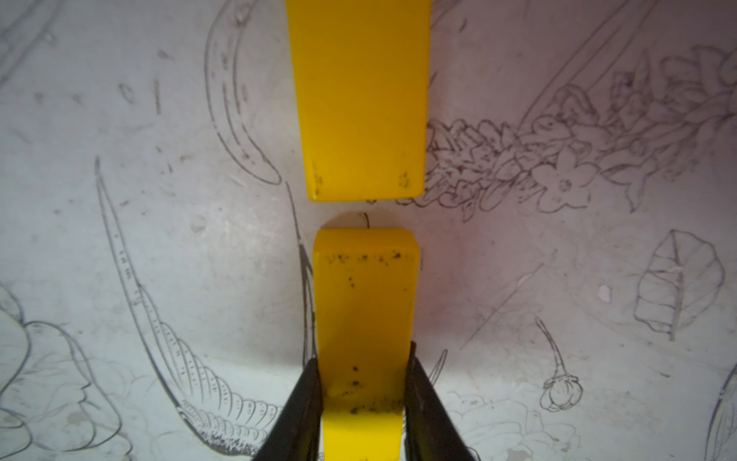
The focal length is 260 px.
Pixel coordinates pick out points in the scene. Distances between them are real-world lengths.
- distance between the point at <577, 64> and the point at <106, 108>: 129 millimeters
- farther target (the point at <227, 127>, the point at <301, 318>): The point at <301, 318>
- closer to viewer the point at <556, 340> vs the point at <656, 161>: The point at <656, 161>
- camera range gap the point at <403, 405> over the point at <106, 108>: 22 millimeters
- the point at <577, 64> z-depth: 72 millimeters
- the point at <301, 318> distance from the point at <556, 340>: 103 millimeters
